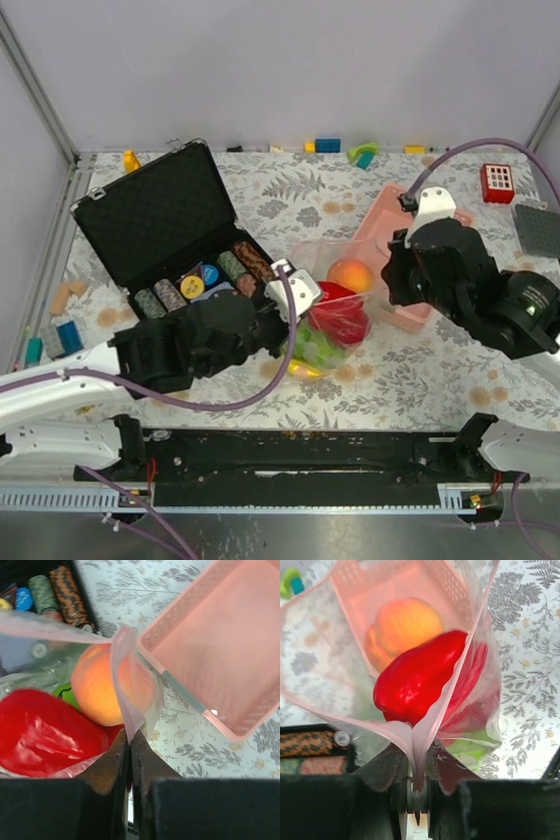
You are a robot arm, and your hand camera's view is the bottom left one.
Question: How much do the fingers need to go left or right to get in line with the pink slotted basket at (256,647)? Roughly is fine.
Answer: About 8in to the right, I think.

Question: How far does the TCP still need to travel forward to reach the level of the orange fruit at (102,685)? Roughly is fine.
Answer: Around 2in forward.

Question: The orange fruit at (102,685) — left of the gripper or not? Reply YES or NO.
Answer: YES.

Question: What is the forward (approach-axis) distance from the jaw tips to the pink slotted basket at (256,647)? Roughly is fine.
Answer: 10in ahead.

